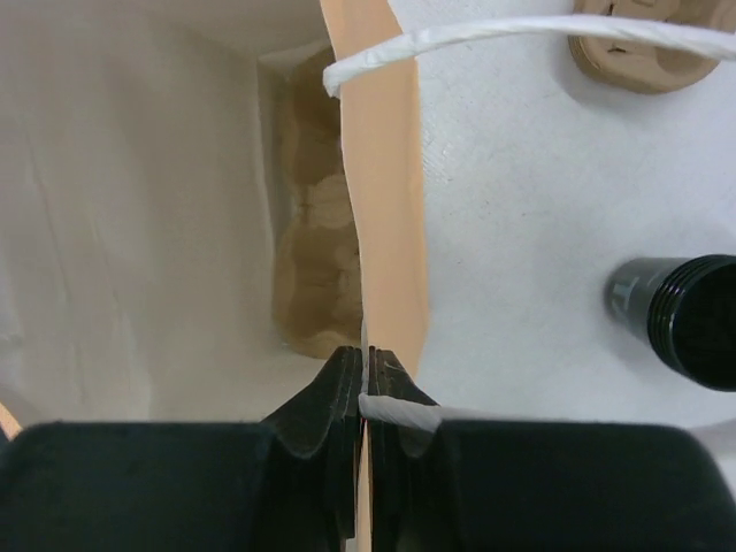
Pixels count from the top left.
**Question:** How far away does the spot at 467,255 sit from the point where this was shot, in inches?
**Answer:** approximately 15.9 inches

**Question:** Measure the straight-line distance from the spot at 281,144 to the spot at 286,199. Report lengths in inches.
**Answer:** approximately 1.6 inches

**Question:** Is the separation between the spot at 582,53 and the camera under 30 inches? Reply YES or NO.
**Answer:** YES

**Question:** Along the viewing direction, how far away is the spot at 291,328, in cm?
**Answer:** approximately 33.3 centimeters

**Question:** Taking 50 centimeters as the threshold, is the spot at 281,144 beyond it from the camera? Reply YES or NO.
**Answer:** NO

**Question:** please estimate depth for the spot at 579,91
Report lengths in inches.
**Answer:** approximately 14.9 inches

